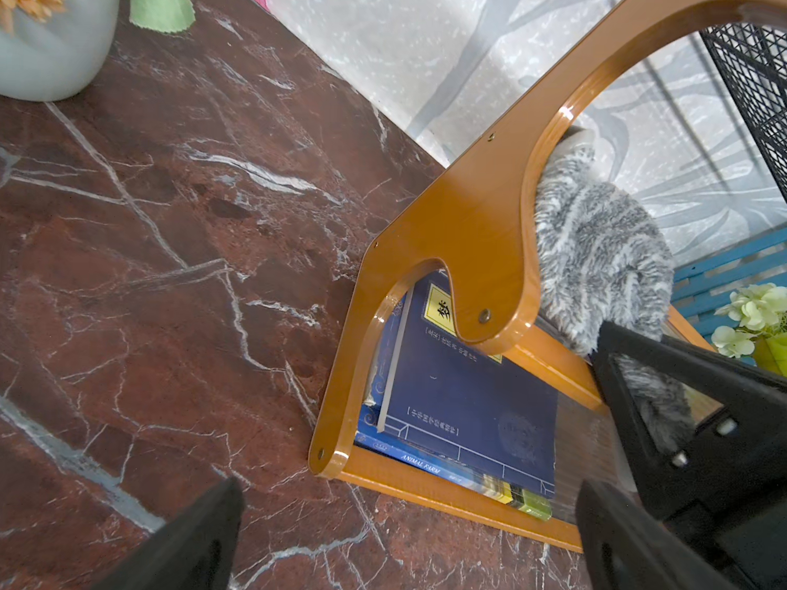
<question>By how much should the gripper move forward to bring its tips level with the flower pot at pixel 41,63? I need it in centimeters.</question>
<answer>15.5 cm</answer>
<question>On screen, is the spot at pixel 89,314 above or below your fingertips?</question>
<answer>above</answer>
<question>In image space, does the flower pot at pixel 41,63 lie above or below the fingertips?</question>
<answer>above</answer>
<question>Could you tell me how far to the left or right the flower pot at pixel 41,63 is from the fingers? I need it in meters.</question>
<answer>left by 0.193 m</answer>
